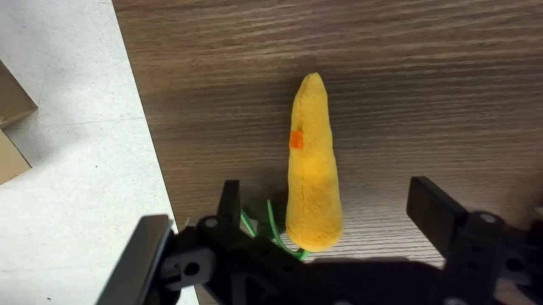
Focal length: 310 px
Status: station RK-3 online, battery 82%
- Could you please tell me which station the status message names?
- The status message names station RK-3.
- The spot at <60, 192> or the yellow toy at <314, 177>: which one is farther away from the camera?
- The spot at <60, 192>, I'd say.
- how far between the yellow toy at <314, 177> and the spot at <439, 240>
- They're about 66 millimeters apart.
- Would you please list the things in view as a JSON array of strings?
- ["yellow tapered plush toy with an orange patch", "green strands", "black gripper fingers", "dark wood-grain surface", "pale surface", "brown cardboard-like objects"]
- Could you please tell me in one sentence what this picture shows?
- A soft, yellow, tapered toy with an orange patch and green strands at its wide end lies on a dark wood-grain surface between the black fingers of a gripper, with a pale surface and brown cardboard-like objects at the left.
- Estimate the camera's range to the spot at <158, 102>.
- I'd estimate 211 millimeters.
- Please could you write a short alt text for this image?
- A yellow plush toy on a wood-grain surface, framed by black gripper fingers.
